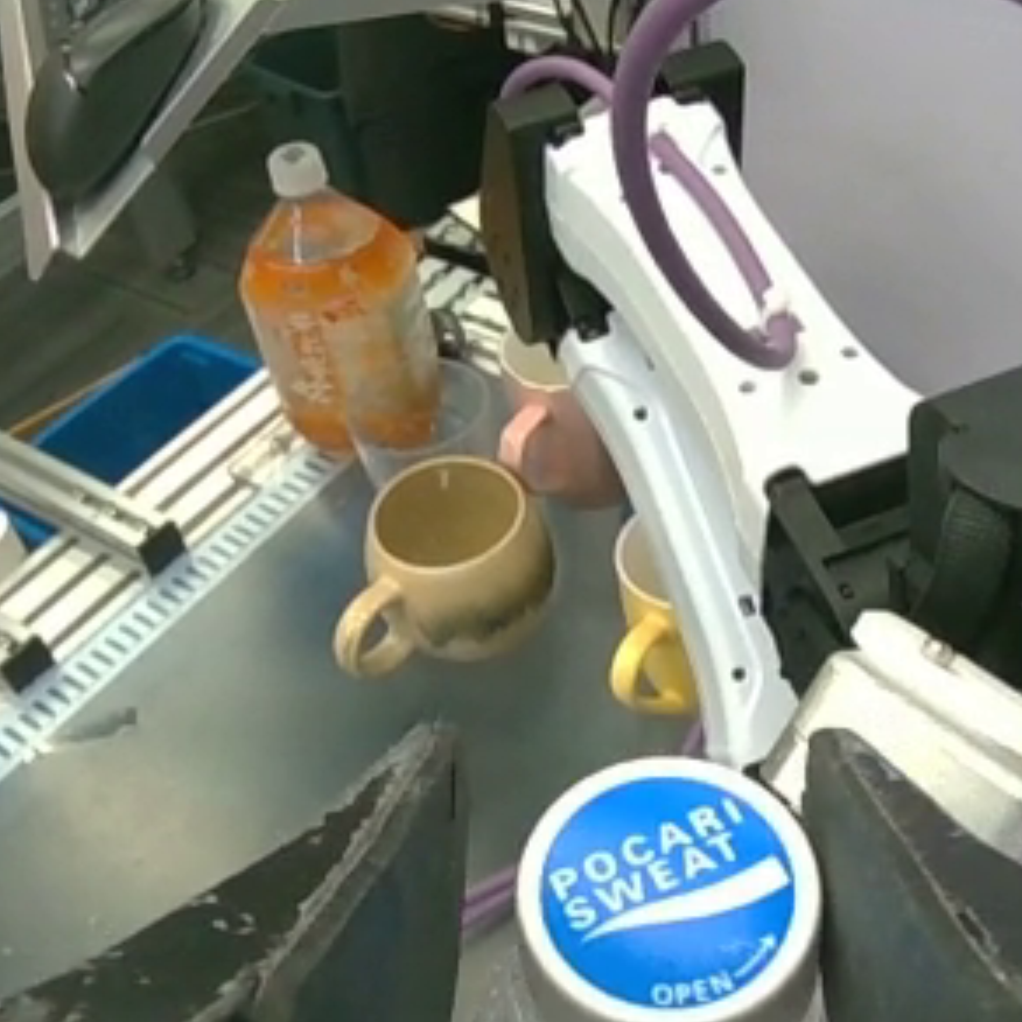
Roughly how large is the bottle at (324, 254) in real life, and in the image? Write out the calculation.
Actual size ≈ 16.2 cm
Edge pixels: (302, 145), (359, 419)
Apparent size = √((359 - 302)² + (419 - 145)²) = 280 px
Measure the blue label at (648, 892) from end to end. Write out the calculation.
Actual size ≈ 2.4 cm
Edge pixels: (544, 892), (796, 892)
Apparent size = 796 - 544 = 252 px
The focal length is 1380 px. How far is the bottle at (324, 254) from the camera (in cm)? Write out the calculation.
Distance = focal length · actual size / apparent size = 1380 · 16.2 / 280 = 79.8 cm
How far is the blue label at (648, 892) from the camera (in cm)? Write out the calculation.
Distance = focal length · actual size / apparent size = 1380 · 2.4 / 252 = 13.1 cm
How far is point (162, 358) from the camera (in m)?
1.526
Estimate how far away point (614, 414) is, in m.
0.538
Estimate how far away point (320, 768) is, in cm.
73.9
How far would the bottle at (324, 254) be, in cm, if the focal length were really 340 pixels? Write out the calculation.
Distance = focal length · actual size / apparent size = 340 · 16.2 / 280 = 19.7 cm
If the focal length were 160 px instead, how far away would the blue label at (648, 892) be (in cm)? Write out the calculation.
Distance = focal length · actual size / apparent size = 160 · 2.4 / 252 = 1.5 cm
